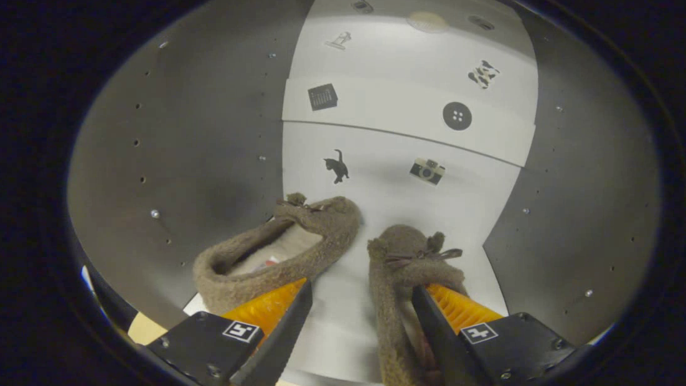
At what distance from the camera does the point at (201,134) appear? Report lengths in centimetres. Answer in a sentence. The camera is separated from the point at (201,134) by 14.4 centimetres.
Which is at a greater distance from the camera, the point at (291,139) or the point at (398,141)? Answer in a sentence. Between the point at (291,139) and the point at (398,141), the greater distance from the camera belongs to the point at (291,139).
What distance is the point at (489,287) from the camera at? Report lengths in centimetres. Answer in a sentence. The point at (489,287) appears at a camera distance of 19.0 centimetres.
